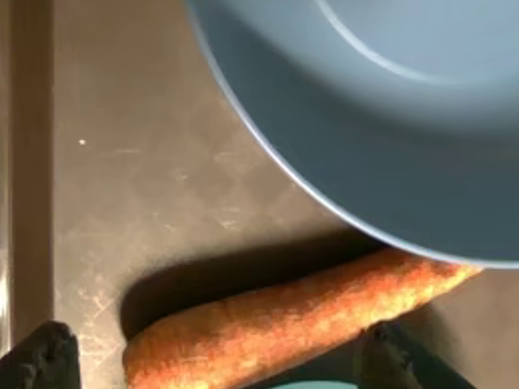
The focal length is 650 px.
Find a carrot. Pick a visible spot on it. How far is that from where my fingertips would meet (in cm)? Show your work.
Where the fingertips would meet: pixel (206, 356), depth ≈ 9.5 cm
Carrot: pixel (219, 345), depth ≈ 18.4 cm
Ahead = object depth - fingertip depth = 18.4 - 9.5 = 8.9 cm
Right of the fingertips ≈ 0.3 cm
Down from the fingertips ≈ 2.8 cm
Straight-line distance = √(ahead² + right² + down²) = √(8.9² + 0.3² + 2.8²) = 9.3 cm
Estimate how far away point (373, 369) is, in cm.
8.2
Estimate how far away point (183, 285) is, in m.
0.206
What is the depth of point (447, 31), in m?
0.204
